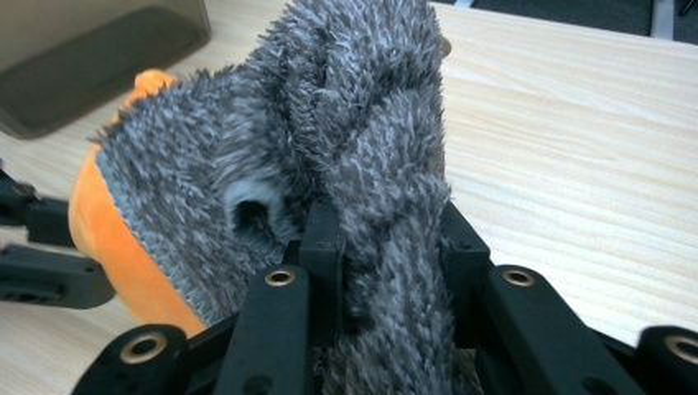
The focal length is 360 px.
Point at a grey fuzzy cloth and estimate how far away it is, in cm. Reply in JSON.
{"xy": [308, 124], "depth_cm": 9.1}
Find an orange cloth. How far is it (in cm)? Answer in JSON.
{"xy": [106, 241], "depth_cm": 12.7}
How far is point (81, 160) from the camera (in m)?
0.273
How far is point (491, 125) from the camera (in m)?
0.278
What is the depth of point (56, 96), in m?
0.286
